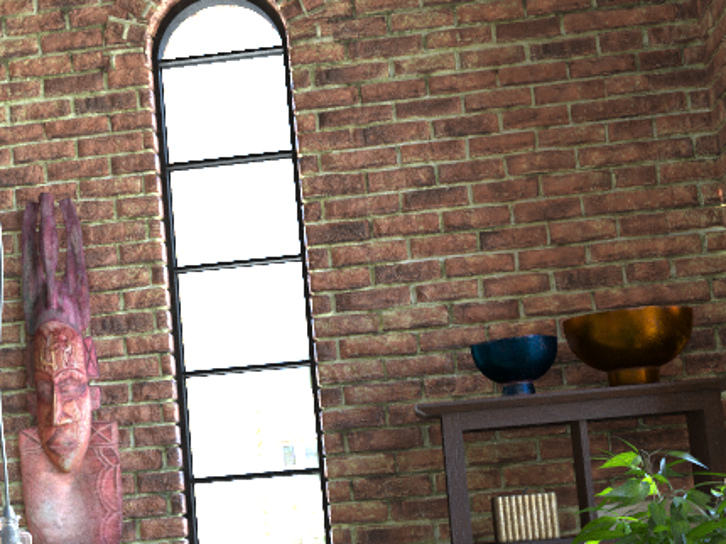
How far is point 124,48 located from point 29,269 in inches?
28.0

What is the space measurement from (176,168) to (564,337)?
1.23 meters

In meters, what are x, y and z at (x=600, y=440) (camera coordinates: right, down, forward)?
(0.64, 0.46, 4.13)

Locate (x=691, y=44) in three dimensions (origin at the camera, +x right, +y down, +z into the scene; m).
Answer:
(0.90, -0.63, 4.31)

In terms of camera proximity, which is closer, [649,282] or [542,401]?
[542,401]

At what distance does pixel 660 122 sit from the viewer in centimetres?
426

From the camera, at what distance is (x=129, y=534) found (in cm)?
413

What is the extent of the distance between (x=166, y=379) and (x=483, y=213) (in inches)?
39.6

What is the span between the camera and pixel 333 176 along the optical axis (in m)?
4.26

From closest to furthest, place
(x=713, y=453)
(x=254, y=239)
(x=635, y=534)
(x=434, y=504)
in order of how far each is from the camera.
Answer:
(x=635, y=534)
(x=713, y=453)
(x=434, y=504)
(x=254, y=239)

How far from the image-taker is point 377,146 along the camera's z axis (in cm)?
429

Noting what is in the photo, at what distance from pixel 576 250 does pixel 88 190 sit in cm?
139

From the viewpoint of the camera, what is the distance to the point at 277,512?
4249 mm

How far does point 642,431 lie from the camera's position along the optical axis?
4.13m

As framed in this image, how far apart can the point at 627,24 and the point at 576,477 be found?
129cm

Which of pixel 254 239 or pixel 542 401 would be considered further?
pixel 254 239

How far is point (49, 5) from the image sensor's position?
14.3ft

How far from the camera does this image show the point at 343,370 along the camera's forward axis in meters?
4.18

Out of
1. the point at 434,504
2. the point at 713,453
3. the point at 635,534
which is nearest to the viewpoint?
the point at 635,534

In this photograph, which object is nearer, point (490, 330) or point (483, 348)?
point (483, 348)

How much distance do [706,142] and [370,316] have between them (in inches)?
40.8

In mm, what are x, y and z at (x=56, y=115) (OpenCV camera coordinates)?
(-899, -459, 4318)

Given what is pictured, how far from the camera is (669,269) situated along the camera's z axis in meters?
4.20
